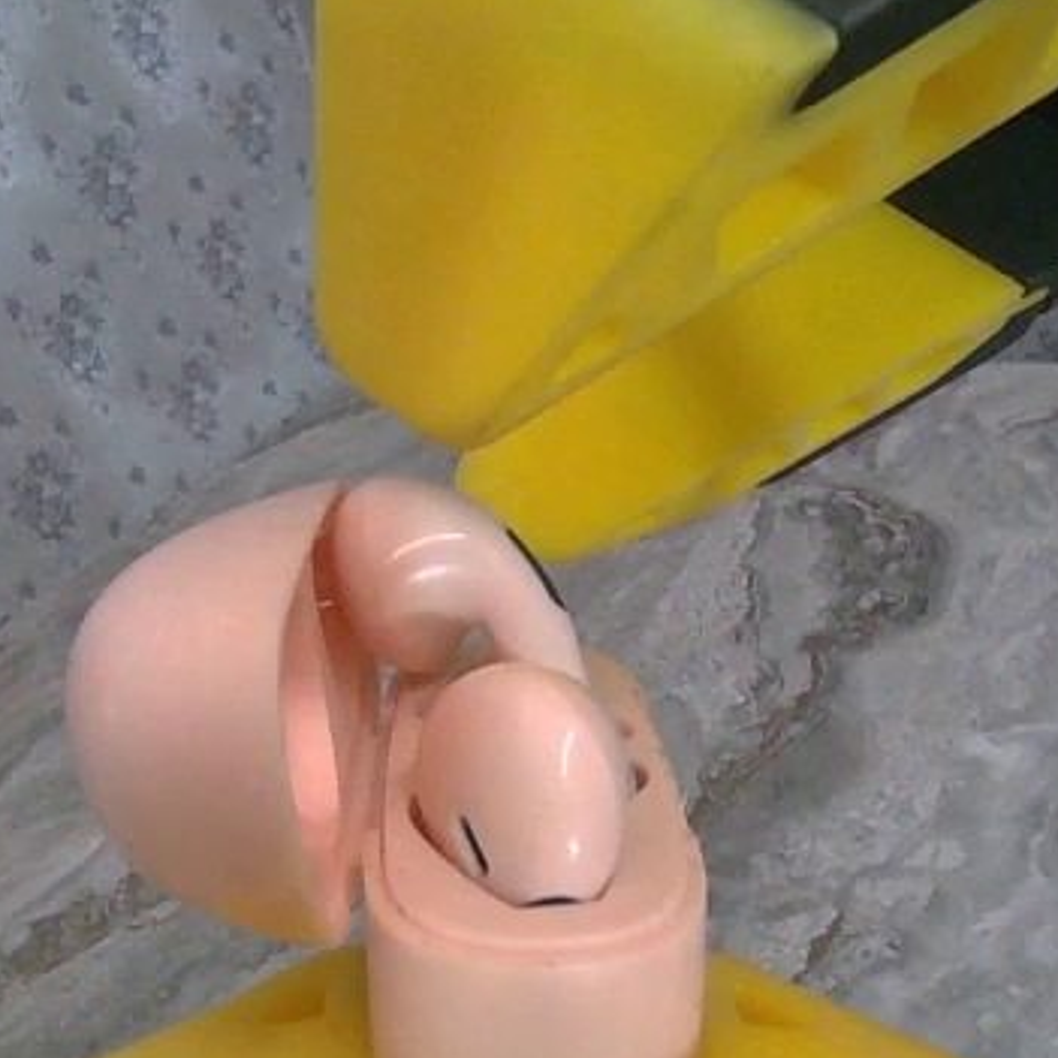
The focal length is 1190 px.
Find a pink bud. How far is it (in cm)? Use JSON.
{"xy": [519, 782], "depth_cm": 6.6}
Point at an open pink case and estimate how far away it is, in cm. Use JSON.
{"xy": [510, 966], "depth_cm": 6.1}
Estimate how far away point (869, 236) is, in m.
0.133
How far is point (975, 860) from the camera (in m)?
0.317
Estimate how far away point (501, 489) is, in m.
0.134
